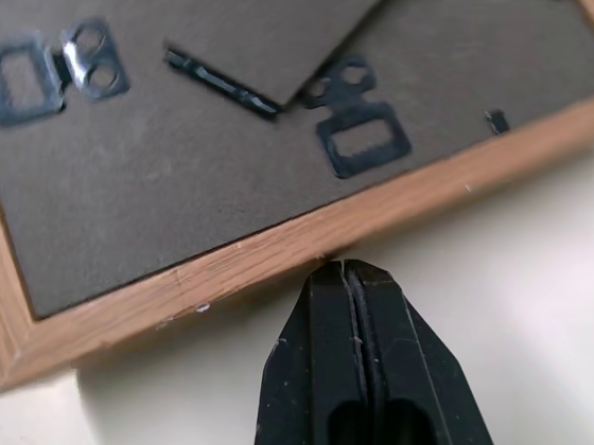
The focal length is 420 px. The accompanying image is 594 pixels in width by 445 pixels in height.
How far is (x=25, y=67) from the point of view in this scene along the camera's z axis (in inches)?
3.78

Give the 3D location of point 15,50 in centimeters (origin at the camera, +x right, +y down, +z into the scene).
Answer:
(-6.5, -4.0, 9.7)

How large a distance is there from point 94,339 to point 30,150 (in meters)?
0.044

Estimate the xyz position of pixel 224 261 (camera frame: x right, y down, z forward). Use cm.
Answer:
(-1.5, 0.8, 8.8)

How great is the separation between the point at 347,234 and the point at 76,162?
6.1 centimetres

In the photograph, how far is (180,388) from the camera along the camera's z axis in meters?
0.101

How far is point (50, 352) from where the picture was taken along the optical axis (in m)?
0.079

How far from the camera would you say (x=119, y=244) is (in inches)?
3.40

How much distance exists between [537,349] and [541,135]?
57 millimetres

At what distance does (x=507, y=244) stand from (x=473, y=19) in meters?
0.063

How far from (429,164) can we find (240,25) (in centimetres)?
5.7

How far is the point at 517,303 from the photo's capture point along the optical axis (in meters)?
0.113

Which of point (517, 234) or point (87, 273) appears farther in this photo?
point (517, 234)

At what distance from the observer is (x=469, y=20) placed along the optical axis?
0.372 feet

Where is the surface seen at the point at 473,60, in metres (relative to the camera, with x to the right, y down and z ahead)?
(0.047, -0.043, 0.111)

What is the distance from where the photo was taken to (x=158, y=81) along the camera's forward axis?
0.322ft

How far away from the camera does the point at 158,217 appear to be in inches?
3.51

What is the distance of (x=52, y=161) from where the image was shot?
9.0 cm

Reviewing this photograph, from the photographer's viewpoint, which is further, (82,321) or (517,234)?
(517,234)

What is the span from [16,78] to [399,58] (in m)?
0.092
